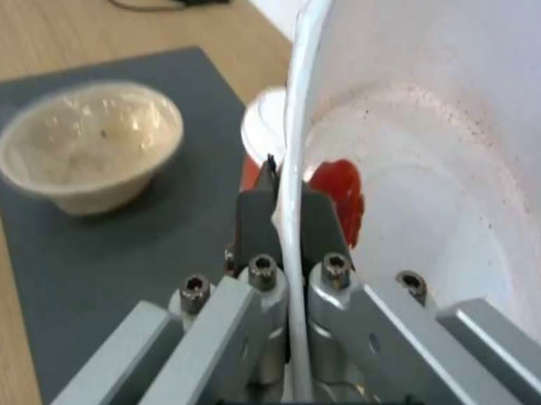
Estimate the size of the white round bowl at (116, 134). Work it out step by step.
Physical size ~ 20.7 cm
Endpoints: (13, 186), (174, 106)
Apparent size = sqrt((174 - 13)**2 + (186 - 106)**2) = 180 px
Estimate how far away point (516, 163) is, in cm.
17.7
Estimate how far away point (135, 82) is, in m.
0.603
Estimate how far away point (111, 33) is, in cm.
68.0
